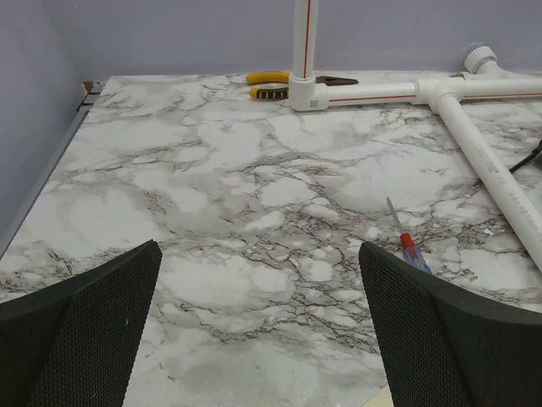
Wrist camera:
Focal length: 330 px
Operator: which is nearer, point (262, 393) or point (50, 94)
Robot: point (262, 393)
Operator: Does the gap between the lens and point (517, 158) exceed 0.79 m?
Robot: No
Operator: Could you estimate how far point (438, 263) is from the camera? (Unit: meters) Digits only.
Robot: 0.297
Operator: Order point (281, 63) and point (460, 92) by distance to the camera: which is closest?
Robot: point (460, 92)
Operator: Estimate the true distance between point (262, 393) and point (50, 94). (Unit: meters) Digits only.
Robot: 0.467
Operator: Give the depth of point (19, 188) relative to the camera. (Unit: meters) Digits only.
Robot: 0.384
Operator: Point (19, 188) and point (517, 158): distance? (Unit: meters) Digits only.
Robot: 0.585
